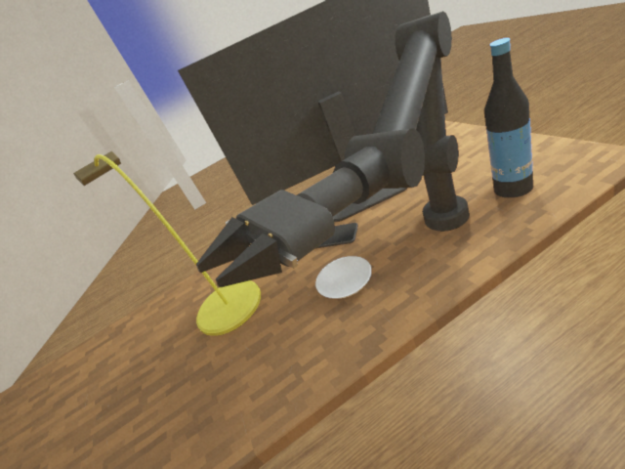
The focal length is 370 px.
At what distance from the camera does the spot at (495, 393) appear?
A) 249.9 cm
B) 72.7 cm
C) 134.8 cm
C
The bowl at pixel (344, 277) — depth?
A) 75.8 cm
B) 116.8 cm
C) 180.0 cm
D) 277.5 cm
A
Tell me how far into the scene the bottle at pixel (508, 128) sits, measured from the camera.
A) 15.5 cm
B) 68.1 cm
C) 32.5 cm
B
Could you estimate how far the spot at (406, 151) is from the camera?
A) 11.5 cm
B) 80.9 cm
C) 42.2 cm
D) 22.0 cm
C
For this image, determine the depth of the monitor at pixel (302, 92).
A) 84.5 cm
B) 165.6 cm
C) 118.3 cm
A
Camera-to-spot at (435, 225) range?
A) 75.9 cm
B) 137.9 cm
A
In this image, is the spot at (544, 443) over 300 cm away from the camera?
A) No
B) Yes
A
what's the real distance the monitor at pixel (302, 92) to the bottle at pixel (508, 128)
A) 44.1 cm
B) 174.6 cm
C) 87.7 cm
A
